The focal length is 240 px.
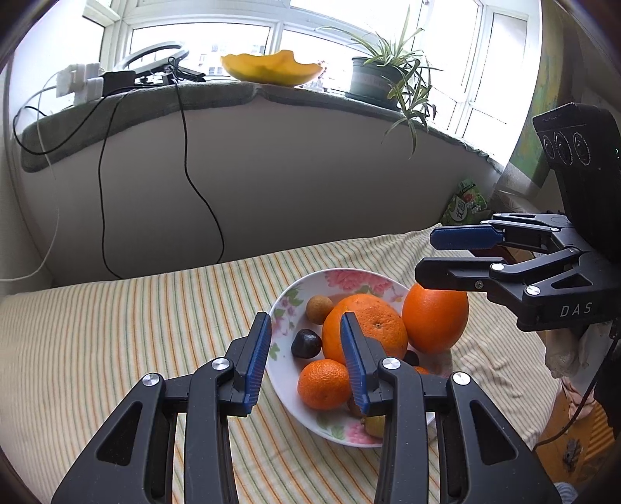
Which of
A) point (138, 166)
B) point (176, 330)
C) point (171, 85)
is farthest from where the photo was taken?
point (138, 166)

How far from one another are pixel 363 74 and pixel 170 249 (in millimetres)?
560

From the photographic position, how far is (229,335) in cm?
20.5

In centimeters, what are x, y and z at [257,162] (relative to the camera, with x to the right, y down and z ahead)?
(-8.2, -16.2, 38.0)

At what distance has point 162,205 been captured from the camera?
34.3 cm

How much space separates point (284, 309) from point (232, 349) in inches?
4.63

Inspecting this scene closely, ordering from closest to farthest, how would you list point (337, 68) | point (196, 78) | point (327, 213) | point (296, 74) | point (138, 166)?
point (138, 166) < point (296, 74) < point (196, 78) < point (327, 213) < point (337, 68)

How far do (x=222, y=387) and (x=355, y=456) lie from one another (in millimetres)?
147

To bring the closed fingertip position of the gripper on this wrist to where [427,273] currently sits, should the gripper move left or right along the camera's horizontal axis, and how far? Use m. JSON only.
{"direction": "right", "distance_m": 0.070}

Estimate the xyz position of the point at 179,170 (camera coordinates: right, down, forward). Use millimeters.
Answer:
(-198, -137, 320)

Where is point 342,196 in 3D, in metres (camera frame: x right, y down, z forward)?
(0.081, -0.135, 0.517)

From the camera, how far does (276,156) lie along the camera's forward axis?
0.39m

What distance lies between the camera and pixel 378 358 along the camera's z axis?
0.08m

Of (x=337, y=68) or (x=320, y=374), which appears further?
(x=337, y=68)

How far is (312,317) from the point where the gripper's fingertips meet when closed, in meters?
0.08

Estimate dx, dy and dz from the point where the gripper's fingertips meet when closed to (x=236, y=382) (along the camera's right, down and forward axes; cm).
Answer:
(-2.4, 0.8, -5.9)

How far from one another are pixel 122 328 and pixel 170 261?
27.3 centimetres

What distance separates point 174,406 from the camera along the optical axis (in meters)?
0.06

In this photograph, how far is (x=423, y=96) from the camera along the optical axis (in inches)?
12.38

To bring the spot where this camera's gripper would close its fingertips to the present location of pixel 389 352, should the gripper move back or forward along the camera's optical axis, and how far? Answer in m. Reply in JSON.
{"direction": "forward", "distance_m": 0.026}

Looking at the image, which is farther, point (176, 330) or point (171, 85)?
point (171, 85)

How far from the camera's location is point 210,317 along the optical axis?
0.21 m

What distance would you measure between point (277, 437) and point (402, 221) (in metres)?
0.68

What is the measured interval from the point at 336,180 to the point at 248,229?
208 millimetres

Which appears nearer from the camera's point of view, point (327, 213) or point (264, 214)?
point (264, 214)

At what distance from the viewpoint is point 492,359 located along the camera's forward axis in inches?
8.53

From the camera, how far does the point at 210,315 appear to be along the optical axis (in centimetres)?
21.5
